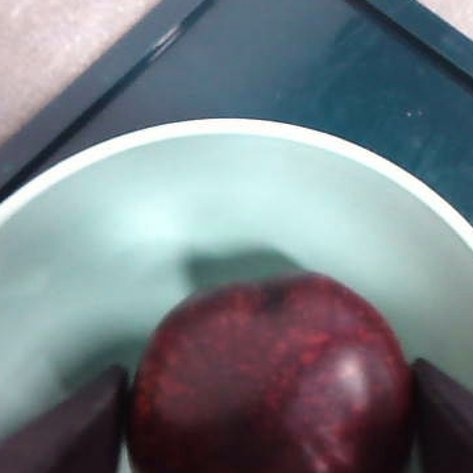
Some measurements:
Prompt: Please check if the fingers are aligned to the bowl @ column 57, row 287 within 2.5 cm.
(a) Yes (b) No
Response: (b)

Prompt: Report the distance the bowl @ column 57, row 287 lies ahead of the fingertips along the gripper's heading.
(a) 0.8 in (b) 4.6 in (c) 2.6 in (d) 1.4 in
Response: (a)

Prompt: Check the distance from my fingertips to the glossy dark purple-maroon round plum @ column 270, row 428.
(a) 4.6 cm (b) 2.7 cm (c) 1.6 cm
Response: (b)

